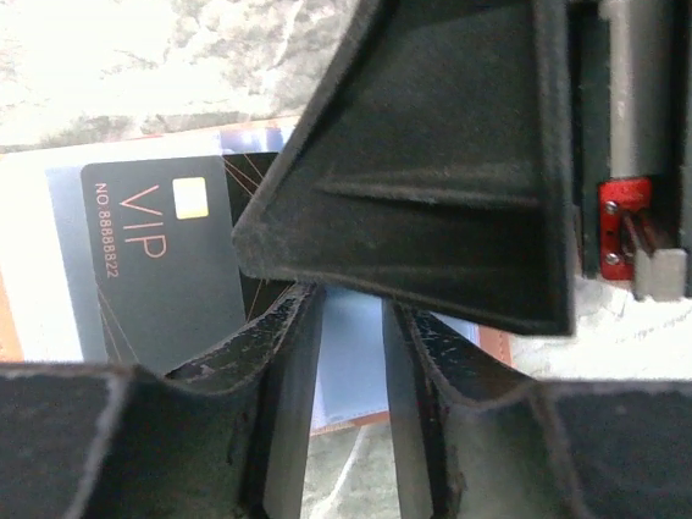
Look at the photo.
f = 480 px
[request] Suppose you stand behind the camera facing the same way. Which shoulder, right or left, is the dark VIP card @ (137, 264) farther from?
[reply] right
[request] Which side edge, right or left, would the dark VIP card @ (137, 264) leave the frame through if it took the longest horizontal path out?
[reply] right
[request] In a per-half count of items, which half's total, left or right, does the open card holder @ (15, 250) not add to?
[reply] right
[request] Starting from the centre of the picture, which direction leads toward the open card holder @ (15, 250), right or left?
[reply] left
